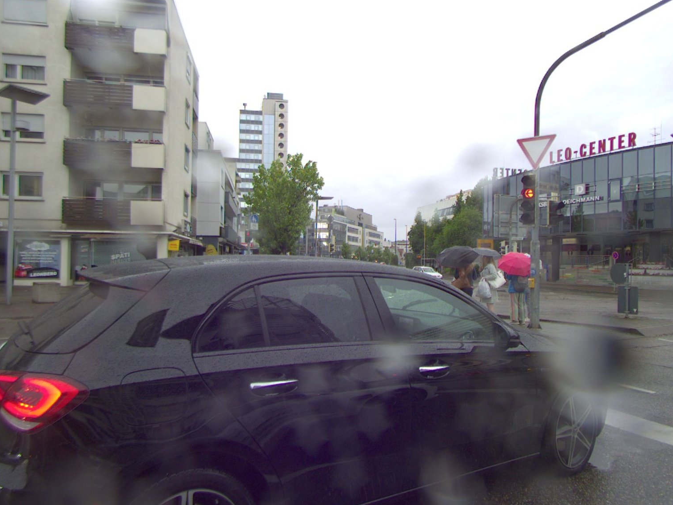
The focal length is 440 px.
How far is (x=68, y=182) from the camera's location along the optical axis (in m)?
21.4

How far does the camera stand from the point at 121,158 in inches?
842

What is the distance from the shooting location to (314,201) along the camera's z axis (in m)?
32.4

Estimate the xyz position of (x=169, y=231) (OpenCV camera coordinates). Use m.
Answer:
(-8.76, -1.07, 22.52)

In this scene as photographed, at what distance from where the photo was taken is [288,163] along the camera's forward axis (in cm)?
3231

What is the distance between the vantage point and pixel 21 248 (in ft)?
68.0

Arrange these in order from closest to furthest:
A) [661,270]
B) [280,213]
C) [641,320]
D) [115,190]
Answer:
[641,320]
[115,190]
[280,213]
[661,270]

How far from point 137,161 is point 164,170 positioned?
1336 mm

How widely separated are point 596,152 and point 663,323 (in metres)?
4.49

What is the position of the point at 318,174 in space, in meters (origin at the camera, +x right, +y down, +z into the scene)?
(-1.36, -5.35, 31.31)

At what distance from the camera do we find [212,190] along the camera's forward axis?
1256 inches

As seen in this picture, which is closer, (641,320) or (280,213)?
(641,320)

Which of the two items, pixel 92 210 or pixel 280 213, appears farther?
pixel 280 213

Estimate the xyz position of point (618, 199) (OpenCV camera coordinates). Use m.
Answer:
(25.52, -4.59, 40.64)

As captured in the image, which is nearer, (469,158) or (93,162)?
(469,158)

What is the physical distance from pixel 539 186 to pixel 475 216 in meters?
61.3

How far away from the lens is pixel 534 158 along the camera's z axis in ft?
33.0

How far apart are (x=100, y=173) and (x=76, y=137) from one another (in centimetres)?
237

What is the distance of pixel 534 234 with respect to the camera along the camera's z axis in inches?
2214

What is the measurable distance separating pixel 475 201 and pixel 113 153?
6229cm

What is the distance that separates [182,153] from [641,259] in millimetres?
40218

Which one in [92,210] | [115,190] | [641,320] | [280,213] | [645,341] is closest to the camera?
[645,341]

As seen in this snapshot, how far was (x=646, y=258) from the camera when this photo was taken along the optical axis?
40.4 meters
